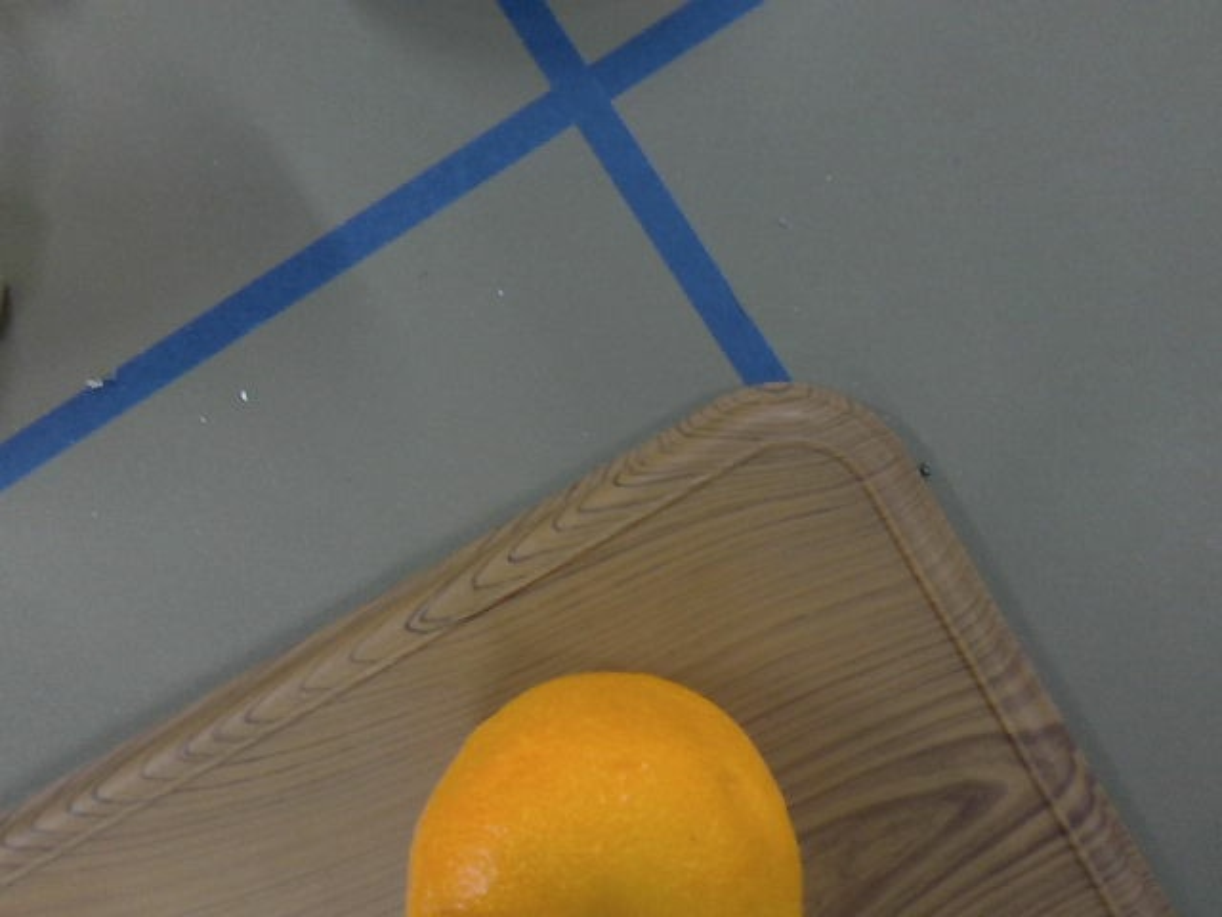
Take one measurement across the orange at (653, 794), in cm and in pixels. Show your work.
Physical size ≈ 6.6 cm
Endpoints: (430, 794), (783, 794)
Size in pixels = 783 − 430 = 353 px
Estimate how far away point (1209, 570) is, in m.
0.210
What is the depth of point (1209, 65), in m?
0.211
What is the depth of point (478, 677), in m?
0.198
